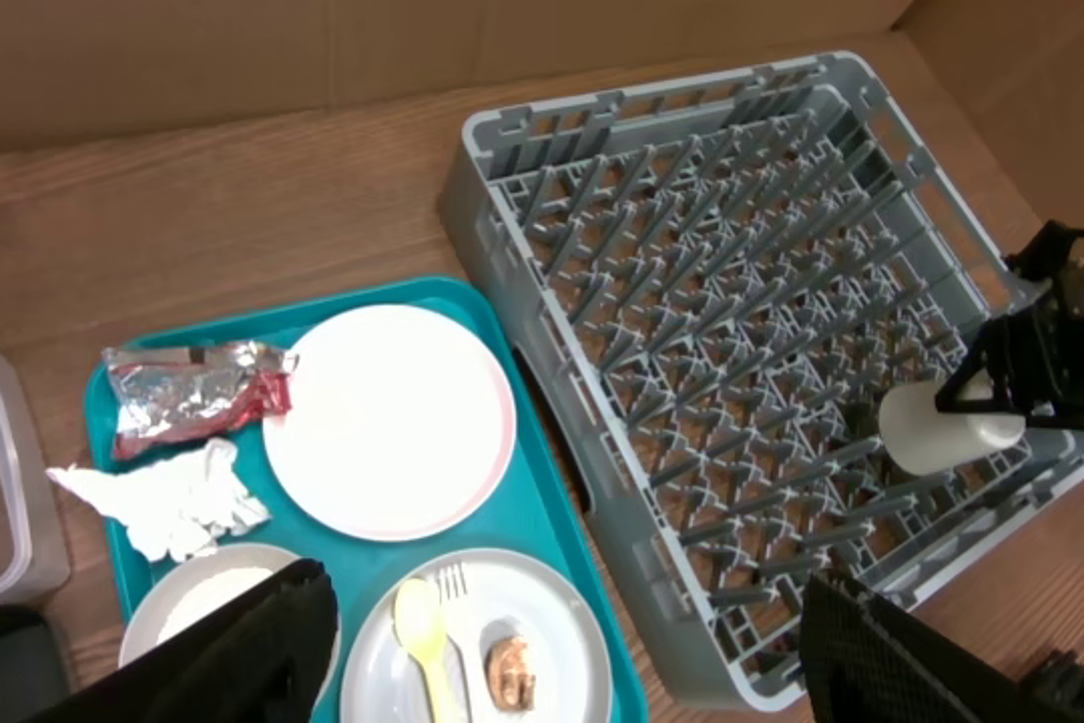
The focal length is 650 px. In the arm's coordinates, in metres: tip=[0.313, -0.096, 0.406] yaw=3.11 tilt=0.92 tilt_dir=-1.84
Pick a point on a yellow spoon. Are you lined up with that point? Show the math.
Yellow spoon: at (418, 611)
Spot straight below the gripper: (386, 642)
Error right in the picture ~ 0.018 m
Error up in the picture ~ 0.021 m
Picture right, in the arm's axes = (cos(yaw), sin(yaw)) = (cos(3.11), sin(3.11)) = (-1.000, 0.032)
Picture up, in the arm's axes = (-sin(yaw), cos(yaw)) = (-0.032, -1.000)
Move = error right * picture right + error up * picture up = 0.018 * (-1.000, 0.032) + 0.021 * (-0.032, -1.000) = (-0.019, -0.020) m
New position = tip + move = (0.313, -0.096) + (-0.019, -0.020) = (0.294, -0.116) m
Length of the move = sqrt((-0.019)**2 + (-0.020)**2) = 0.028 m
Lined up (within 0.02 m)? 0.028 >= 0.02, so no
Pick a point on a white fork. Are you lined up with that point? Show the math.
White fork: at (454, 585)
Spot straight below the gripper: (386, 642)
Error right in the picture ~ 0.043 m
Error up in the picture ~ 0.039 m
Picture right, in the arm's axes = (cos(yaw), sin(yaw)) = (cos(3.11), sin(3.11)) = (-1.000, 0.032)
Picture up, in the arm's axes = (-sin(yaw), cos(yaw)) = (-0.032, -1.000)
Move = error right * picture right + error up * picture up = 0.043 * (-1.000, 0.032) + 0.039 * (-0.032, -1.000) = (-0.044, -0.038) m
New position = tip + move = (0.313, -0.096) + (-0.044, -0.038) = (0.269, -0.134) m
Length of the move = sqrt((-0.044)**2 + (-0.038)**2) = 0.058 m
Lined up (within 0.02 m)? 0.058 >= 0.02, so no
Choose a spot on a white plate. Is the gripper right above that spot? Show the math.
White plate: at (392, 440)
Spot straight below the gripper: (386, 642)
Error right in the picture ~ -0.014 m
Error up in the picture ~ 0.144 m
Picture right, in the arm's axes = (cos(yaw), sin(yaw)) = (cos(3.11), sin(3.11)) = (-1.000, 0.032)
Picture up, in the arm's axes = (-sin(yaw), cos(yaw)) = (-0.032, -1.000)
Move = error right * picture right + error up * picture up = -0.014 * (-1.000, 0.032) + 0.144 * (-0.032, -1.000) = (0.009, -0.144) m
New position = tip + move = (0.313, -0.096) + (0.009, -0.144) = (0.322, -0.240) m
Length of the move = sqrt(0.009**2 + (-0.144)**2) = 0.144 m
Lined up (within 0.02 m)? 0.144 >= 0.02, so no
